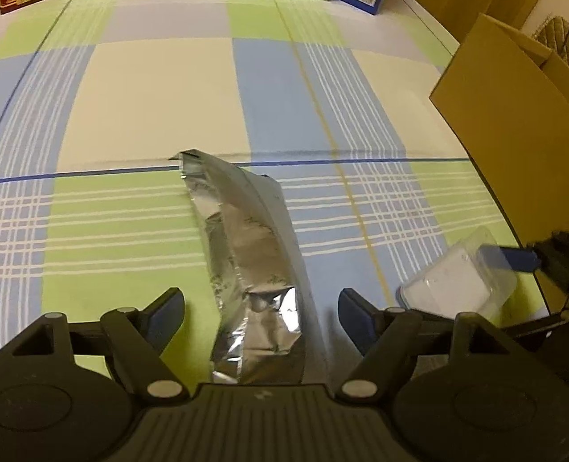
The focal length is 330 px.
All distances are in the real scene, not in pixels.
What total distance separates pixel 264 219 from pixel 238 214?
0.040 feet

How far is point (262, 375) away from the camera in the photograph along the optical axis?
0.359 ft

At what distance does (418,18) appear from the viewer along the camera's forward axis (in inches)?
19.51

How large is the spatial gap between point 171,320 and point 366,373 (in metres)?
0.09

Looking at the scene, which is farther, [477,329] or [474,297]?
[474,297]

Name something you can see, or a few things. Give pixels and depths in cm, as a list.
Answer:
- tall brown cardboard box [536,130]: 22.7 cm
- crumpled silver foil pouch [251,251]: 12.8 cm

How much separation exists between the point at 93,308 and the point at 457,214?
0.957 feet

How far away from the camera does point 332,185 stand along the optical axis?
0.25 metres

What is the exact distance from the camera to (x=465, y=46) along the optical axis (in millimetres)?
272

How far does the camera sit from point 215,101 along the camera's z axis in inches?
10.24

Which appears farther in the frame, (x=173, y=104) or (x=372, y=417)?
(x=173, y=104)

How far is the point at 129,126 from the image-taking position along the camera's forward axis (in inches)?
8.95

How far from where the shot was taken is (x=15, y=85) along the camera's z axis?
21.5cm

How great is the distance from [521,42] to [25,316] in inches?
21.33

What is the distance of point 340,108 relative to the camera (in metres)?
0.29

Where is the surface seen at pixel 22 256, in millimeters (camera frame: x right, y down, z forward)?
(-165, 19, 162)

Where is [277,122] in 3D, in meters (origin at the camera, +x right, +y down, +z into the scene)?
(-0.005, -0.089, 0.265)

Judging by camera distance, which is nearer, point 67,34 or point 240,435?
point 240,435
